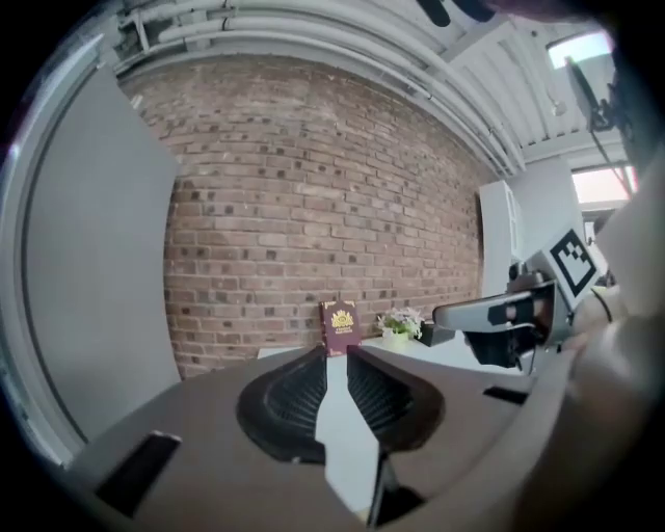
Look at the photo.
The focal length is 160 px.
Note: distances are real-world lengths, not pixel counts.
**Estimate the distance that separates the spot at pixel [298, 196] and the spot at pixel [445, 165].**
119.0 cm

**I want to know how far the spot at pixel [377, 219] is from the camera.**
76.2 cm

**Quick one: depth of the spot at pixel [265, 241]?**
59.9 cm

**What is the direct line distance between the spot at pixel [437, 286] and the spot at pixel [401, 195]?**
62.8 cm

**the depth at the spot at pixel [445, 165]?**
95.7 cm

